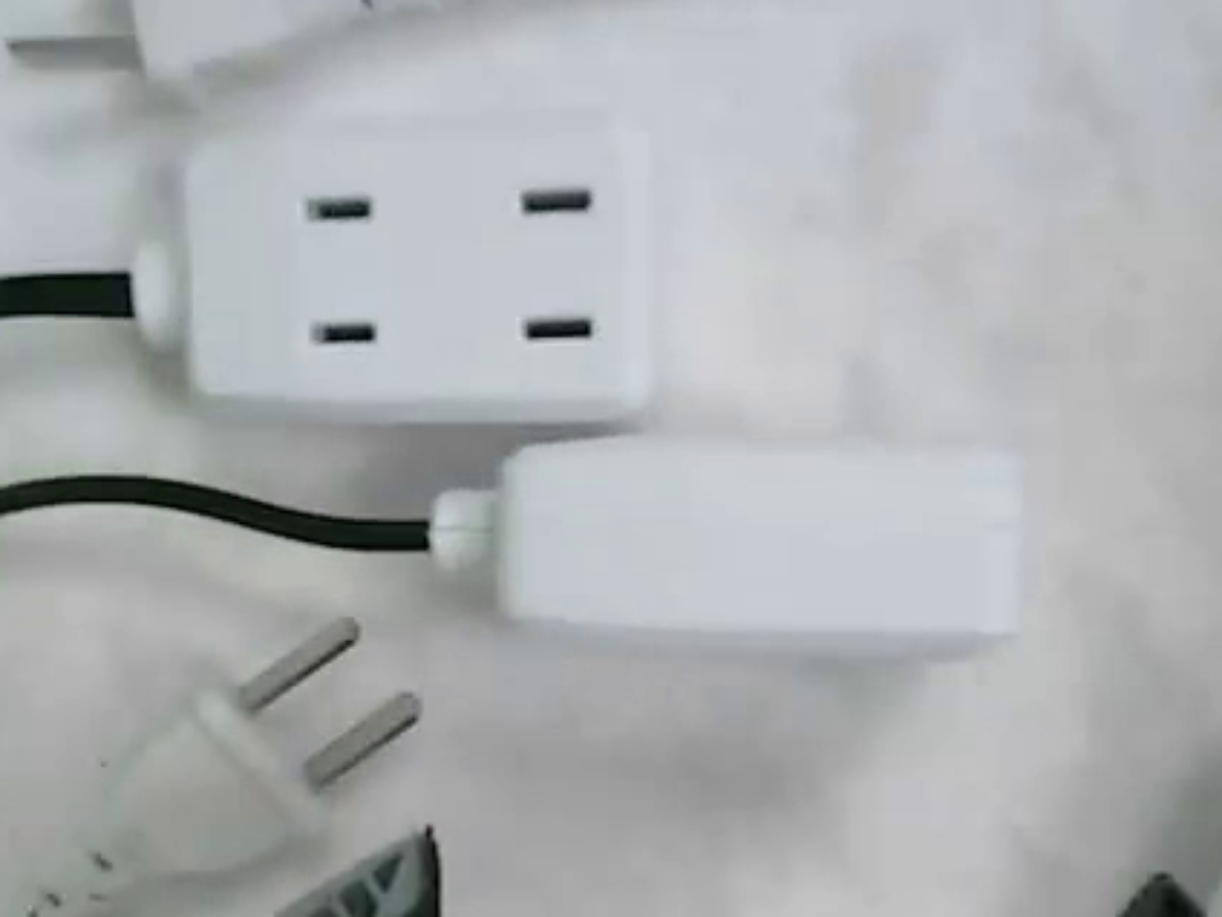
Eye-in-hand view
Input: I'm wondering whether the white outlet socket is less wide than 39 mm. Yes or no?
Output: yes
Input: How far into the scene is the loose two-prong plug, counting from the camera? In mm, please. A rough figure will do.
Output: about 136 mm
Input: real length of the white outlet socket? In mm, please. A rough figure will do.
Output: about 44 mm
